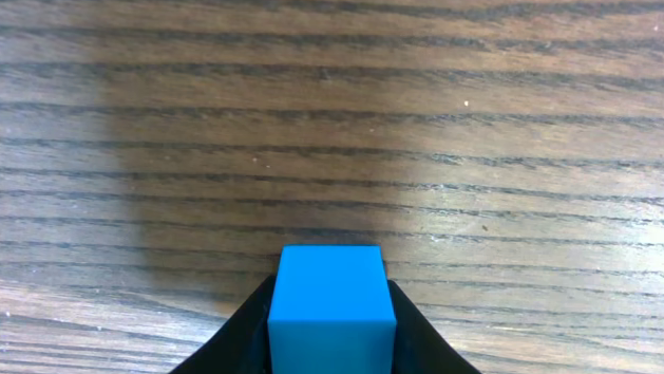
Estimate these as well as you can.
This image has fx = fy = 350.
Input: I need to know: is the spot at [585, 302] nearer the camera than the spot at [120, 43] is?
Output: no
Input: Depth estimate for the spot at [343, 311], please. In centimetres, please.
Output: In camera coordinates, the spot at [343, 311] has a depth of 7.3cm.
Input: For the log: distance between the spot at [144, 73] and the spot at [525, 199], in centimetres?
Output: The actual distance between the spot at [144, 73] and the spot at [525, 199] is close to 9.8cm.
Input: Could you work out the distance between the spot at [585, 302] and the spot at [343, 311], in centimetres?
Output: Going straight from the spot at [585, 302] to the spot at [343, 311] covers 8.3cm.
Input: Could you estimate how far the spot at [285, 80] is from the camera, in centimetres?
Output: The spot at [285, 80] is at a depth of 7.8cm.
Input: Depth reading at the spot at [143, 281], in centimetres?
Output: The z-distance from the camera to the spot at [143, 281] is 9.7cm.
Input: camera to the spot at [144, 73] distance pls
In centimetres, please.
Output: From where the picture was taken, the spot at [144, 73] is about 7.6cm away.
